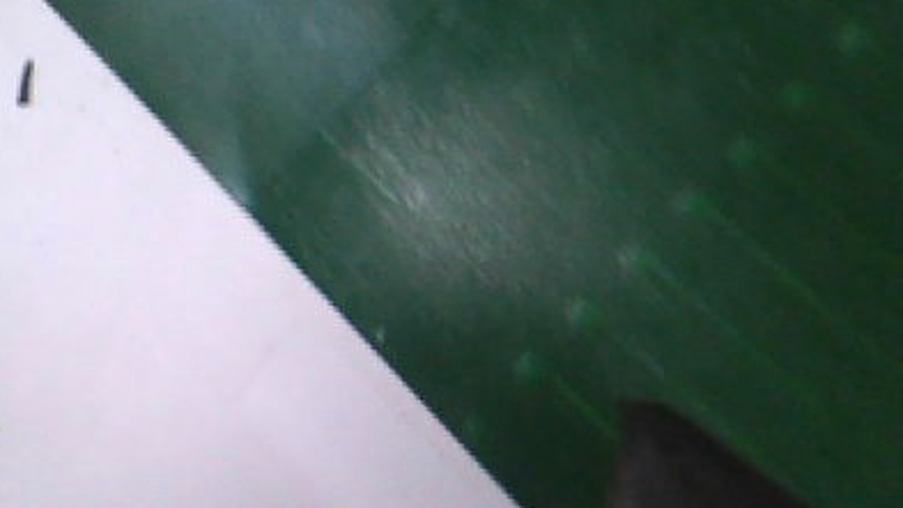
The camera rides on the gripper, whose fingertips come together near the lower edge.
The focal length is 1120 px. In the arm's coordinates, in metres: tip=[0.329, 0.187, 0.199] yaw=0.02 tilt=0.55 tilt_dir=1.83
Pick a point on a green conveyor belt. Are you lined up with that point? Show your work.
Green conveyor belt: pixel (570, 14)
Spot straight below the gripper: (392, 436)
Gap right in the picture ≈ 0.045 m
Gap up in the picture ≈ 0.086 m
Picture right, in the arm's axes = (cos(yaw), sin(yaw)) = (cos(0.02), sin(0.02)) = (1.000, 0.020)
Picture up, in the arm's axes = (-sin(yaw), cos(yaw)) = (-0.020, 1.000)
Move = gap right × picture right + gap up × picture up = 0.045 × (1.000, 0.020) + 0.086 × (-0.020, 1.000) = (0.043, 0.087) m
Goal = tip + move = (0.329, 0.187) + (0.043, 0.087) = (0.372, 0.274) m
Length of the move = √(0.043² + 0.087²) = 0.097 m
Lined up (within 0.02 m)? 0.097 ≥ 0.02, so no
